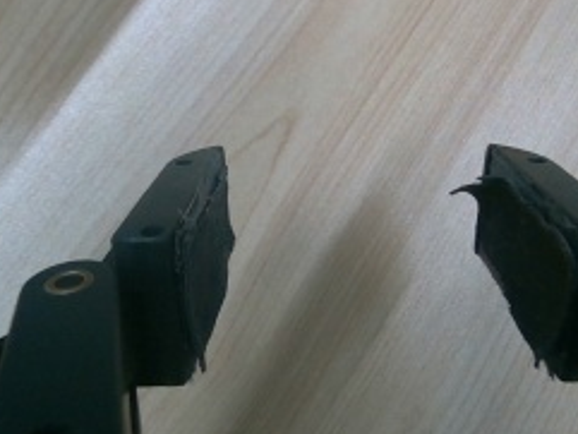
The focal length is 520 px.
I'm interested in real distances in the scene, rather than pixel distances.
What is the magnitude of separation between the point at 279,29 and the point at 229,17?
0.044 feet

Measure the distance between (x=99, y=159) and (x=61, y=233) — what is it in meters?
0.02

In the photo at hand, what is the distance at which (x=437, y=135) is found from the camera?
0.442 ft

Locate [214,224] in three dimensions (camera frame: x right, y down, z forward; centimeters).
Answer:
(-1.3, 0.1, 9.3)

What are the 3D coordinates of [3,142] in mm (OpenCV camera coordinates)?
(-69, -18, 130)

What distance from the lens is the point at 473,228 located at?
13.2cm

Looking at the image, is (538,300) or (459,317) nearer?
(538,300)

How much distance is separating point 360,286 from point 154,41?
82 millimetres

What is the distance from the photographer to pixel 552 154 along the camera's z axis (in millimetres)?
135

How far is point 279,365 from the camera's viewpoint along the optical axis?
12.7 centimetres

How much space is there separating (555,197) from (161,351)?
0.212ft

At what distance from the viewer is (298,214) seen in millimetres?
131

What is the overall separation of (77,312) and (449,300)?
93 millimetres

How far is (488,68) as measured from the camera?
137mm

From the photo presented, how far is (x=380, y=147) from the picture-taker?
134 millimetres

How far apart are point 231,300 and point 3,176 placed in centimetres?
6.3

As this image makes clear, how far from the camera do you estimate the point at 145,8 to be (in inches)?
5.33

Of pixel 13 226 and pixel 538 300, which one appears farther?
pixel 13 226

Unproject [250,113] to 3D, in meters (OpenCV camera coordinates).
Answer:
(-0.010, -0.026, 0.133)

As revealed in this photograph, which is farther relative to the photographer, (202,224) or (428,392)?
(428,392)

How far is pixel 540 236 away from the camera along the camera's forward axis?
81mm
